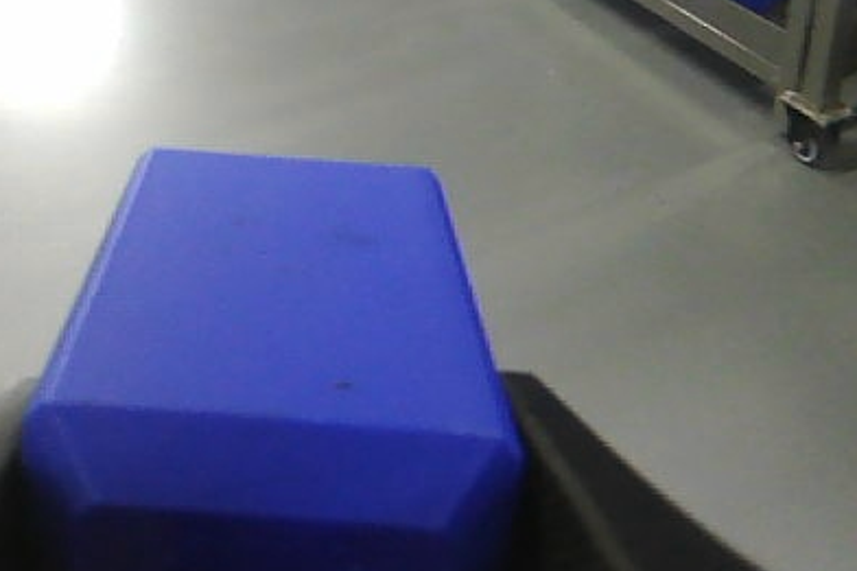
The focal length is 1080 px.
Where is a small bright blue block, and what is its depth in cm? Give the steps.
Position in the image: (269, 359)
Endpoints: (22, 449), (521, 449)
Apparent size = 521 - 22 = 499 px
Physical size ~ 4.4 cm
Depth = focal length * physical size / apparent size = 1080 * 4.4 / 499 = 9.5 cm
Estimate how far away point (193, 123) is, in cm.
204.3
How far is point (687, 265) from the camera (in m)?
1.55
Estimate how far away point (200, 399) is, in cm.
9.7
